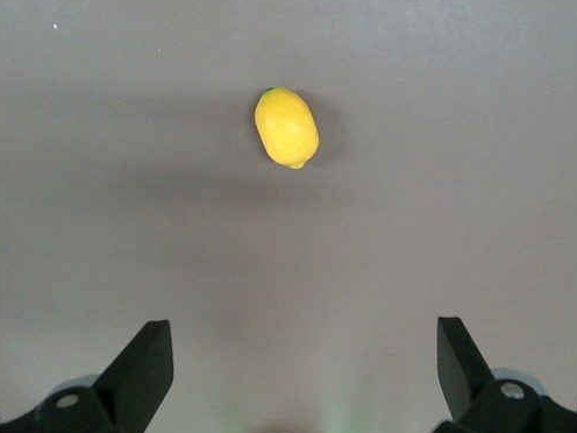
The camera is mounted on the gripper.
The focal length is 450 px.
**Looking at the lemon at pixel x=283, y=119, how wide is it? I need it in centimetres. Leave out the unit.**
6.0

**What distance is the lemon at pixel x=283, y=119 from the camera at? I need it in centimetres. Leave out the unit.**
47.3

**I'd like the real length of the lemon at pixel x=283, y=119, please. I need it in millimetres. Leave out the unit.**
90

